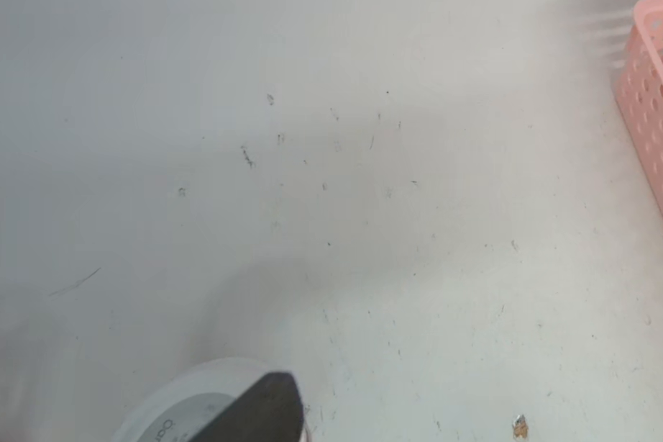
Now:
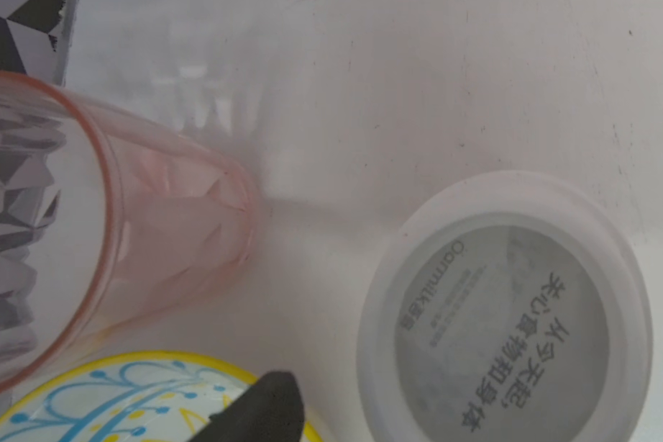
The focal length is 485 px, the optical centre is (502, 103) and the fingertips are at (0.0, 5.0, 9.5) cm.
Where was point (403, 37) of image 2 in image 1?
[153, 295]
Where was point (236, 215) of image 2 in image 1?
out of view
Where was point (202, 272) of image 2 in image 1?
out of view
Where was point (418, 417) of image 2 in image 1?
out of view
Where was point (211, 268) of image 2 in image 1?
out of view
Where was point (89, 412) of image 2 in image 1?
out of view
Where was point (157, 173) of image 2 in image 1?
out of view
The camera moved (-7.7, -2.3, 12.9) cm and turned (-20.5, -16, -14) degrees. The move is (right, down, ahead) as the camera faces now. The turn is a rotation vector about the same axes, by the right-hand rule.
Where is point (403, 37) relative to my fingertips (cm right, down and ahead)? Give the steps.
Match in image 1: (153, 295)
Lens distortion: small
Corrected for the turn = (153, 295) rotated by (20.5, 16, 14) degrees = (328, 42)
Shift in x = 328 - 403 = -75 px
Pixels from centre = 328 - 502 = -174 px
Depth = (focal length × move right - pixels from centre × move ahead) / shift = (485 × (-7.7) - (-174) × 12.9) / (-75) = (-3734.5 - (-2244.6)) / (-75) = -1489.9 / (-75) = 19.9 cm
Right of the camera ≈ -4.1 cm
Down from the camera ≈ -2.5 cm
From the fingertips = (right, down, depth) - fingertips = (-4.1, -2.5, 19.9) - (0.0, 5.0, 9.5) = (-4.1, -7.5, 10.4) cm
Between the fingers? no
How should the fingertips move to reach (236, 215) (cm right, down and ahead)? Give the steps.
Match in image 1: out of view, so can't triangulate
Estimated depth ≈ 17.7 cm
Right of the camera ≈ -9.8 cm
Down from the camera ≈ 3.9 cm
From the fingertips = (right, down, depth) - fingertips = (-9.8, 3.9, 17.7) - (0.0, 5.0, 9.5) = (-9.8, -1.1, 8.2) cm
Between the fingers? no
